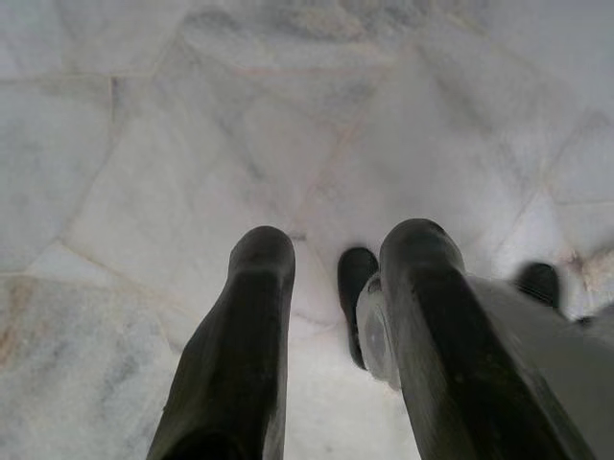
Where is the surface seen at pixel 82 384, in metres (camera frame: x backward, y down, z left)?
(-0.623, 0.254, 0.372)

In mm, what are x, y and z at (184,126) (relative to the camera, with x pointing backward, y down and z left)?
(-599, -163, 196)

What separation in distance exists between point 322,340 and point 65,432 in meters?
0.452

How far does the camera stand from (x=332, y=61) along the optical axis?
0.588 m

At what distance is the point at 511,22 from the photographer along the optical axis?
0.583 metres

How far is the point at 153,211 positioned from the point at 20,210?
21.7cm

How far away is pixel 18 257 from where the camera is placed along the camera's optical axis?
2.012 feet

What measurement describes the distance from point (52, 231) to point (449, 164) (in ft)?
2.097

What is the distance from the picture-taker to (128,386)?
2.042 ft

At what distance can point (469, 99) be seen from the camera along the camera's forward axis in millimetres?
589

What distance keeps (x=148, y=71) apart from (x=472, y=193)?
0.542 m

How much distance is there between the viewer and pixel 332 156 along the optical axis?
59.4 centimetres

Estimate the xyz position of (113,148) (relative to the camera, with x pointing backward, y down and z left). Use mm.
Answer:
(-604, -130, 311)

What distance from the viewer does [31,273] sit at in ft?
2.015

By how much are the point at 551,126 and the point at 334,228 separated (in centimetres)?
37.3

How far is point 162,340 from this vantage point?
618 millimetres

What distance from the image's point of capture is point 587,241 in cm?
60.0

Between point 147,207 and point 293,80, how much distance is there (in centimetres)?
30.3
